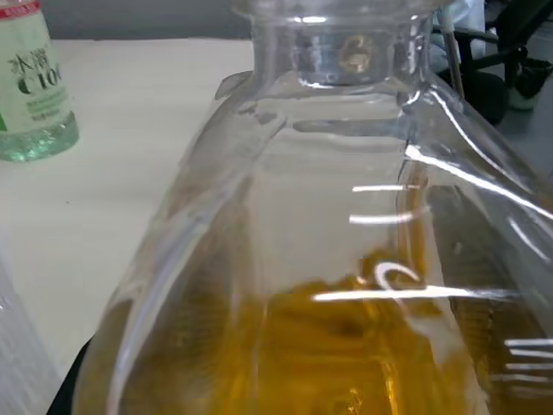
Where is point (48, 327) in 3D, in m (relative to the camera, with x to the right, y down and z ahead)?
(-0.099, 0.052, 0.188)

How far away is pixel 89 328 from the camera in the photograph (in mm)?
188

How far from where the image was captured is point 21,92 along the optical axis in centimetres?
29.1

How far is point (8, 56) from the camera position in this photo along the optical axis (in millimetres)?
279

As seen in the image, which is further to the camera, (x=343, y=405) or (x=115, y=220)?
(x=115, y=220)

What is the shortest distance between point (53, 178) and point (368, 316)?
26.6 cm

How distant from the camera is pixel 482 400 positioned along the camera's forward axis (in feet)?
0.215

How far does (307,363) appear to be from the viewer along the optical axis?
78 millimetres

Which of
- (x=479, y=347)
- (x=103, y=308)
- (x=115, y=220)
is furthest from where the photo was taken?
(x=115, y=220)

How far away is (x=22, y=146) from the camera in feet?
1.007

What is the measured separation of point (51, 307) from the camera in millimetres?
198

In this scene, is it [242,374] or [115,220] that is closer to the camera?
[242,374]

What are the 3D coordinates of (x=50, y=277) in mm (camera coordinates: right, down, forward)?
(-110, 34, 213)

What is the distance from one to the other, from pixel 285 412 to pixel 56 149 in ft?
1.026

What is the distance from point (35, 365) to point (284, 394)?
10.7 cm

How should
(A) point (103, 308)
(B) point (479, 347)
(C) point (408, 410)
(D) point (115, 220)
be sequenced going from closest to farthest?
(C) point (408, 410), (B) point (479, 347), (A) point (103, 308), (D) point (115, 220)

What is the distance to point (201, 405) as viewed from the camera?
0.366ft

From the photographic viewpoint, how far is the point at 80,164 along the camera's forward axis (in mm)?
311

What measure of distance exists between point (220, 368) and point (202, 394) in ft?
0.140

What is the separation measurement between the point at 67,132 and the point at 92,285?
0.166 meters

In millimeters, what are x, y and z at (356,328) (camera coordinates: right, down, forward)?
(17, 26, 91)

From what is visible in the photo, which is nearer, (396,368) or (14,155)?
(396,368)
